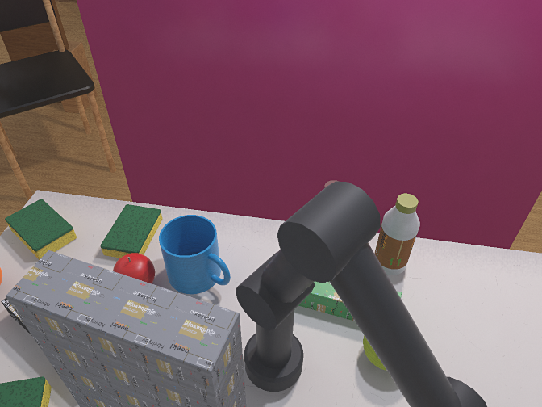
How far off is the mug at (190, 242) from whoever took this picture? ~75.8 centimeters
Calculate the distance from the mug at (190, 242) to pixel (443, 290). ~41.5 centimeters
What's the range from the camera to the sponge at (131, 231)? ~78.0 centimeters
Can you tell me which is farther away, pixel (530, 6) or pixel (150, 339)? Pixel (530, 6)
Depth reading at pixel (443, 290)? ~72.7 centimeters
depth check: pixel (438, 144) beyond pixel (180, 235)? Yes
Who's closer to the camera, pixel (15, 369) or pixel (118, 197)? Pixel (15, 369)
